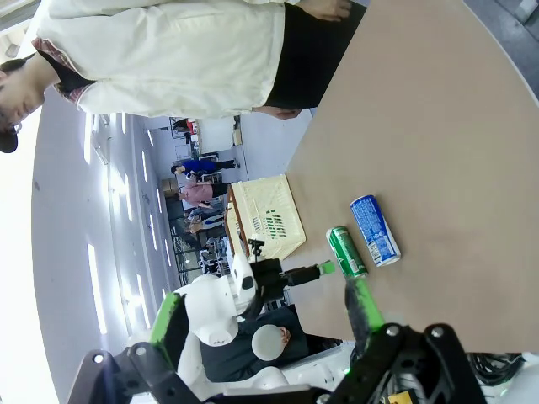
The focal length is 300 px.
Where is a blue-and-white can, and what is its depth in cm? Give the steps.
Pixel: (376, 229)
Edges: (363, 236), (387, 225)
Size in the image = sqrt((387 - 363)**2 + (236 - 225)**2) = 26 px
Physical size ~ 5.0 cm
Depth = focal length * physical size / size in the image = 300 * 5.0 / 26 = 57.7 cm
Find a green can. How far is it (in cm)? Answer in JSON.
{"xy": [347, 251], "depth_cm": 68.0}
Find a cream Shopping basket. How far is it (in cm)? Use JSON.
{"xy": [269, 220], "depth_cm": 99.0}
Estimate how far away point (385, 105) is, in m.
0.48
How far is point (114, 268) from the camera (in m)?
3.79
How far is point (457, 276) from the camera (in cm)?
39.5
